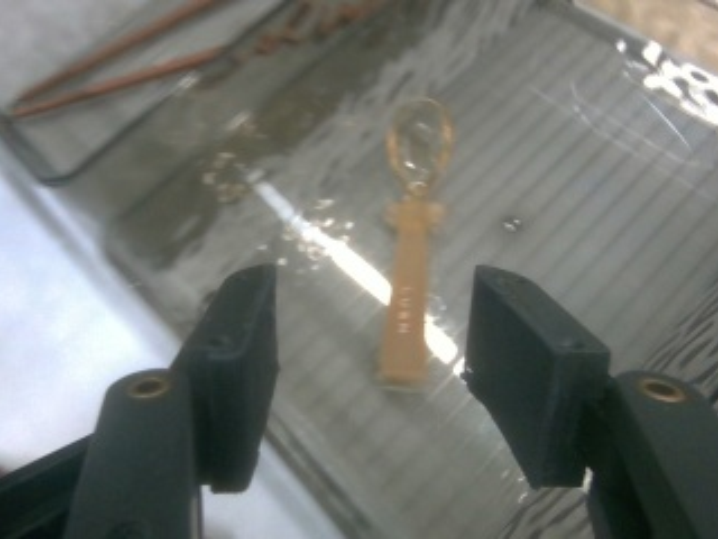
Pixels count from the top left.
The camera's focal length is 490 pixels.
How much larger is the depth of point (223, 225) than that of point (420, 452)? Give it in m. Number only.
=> 0.039
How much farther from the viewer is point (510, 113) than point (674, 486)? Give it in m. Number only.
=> 0.191
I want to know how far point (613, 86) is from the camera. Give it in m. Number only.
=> 0.248
